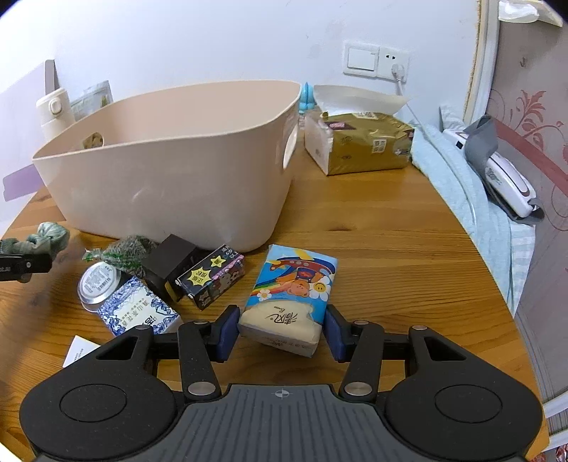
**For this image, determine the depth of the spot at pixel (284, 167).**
~22.4 centimeters

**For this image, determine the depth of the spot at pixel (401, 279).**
~21.3 centimeters

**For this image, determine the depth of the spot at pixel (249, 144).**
~15.4 centimeters

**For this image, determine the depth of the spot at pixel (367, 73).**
~51.4 centimeters

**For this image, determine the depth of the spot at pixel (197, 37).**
~44.0 centimeters

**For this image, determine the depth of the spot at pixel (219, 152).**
~15.1 centimeters

